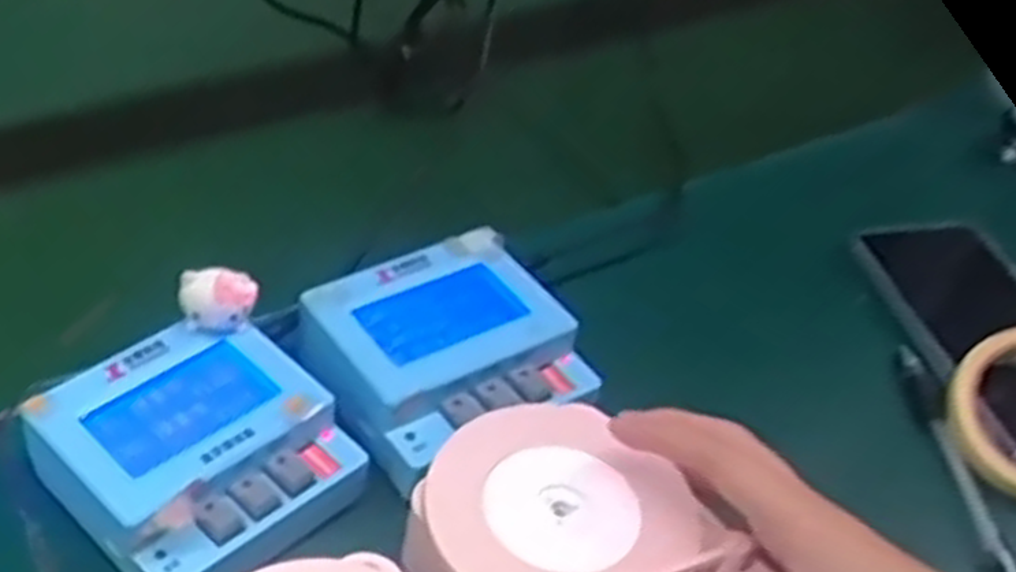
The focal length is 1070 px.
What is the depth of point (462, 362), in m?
0.456
